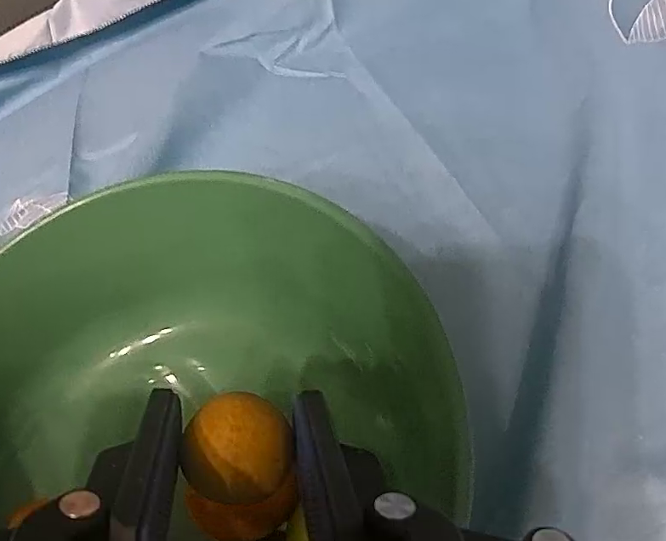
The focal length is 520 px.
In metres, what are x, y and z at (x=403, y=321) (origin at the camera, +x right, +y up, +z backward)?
(0.019, -0.014, -0.142)

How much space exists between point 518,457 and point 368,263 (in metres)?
0.096

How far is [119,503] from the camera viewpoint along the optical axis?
0.076m

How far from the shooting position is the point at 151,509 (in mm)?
77

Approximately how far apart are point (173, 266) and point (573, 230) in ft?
0.562

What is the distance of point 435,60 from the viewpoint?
0.335 metres

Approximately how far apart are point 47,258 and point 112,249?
28 mm

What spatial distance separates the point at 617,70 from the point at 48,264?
0.359 meters

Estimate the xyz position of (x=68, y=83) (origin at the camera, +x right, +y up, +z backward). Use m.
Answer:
(-0.239, 0.176, -0.417)

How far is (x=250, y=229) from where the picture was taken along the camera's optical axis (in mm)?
184

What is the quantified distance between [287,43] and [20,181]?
22.4cm

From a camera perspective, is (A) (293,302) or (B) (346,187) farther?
(B) (346,187)

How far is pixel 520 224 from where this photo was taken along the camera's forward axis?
23.8 cm

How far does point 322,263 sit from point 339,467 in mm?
91

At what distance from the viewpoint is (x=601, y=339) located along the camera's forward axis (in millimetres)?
196

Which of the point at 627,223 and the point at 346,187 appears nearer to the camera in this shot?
the point at 627,223

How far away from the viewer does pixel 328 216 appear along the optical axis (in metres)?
0.155

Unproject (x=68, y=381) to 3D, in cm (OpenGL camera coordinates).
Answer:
(-12.1, -5.2, -21.6)

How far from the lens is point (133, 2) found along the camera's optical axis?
0.410 metres

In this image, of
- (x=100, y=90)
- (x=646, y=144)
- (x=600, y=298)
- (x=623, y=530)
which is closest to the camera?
(x=623, y=530)

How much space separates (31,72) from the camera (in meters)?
0.432

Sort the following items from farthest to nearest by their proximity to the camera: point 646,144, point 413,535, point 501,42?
point 501,42 > point 646,144 > point 413,535

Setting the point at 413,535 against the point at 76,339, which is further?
the point at 76,339
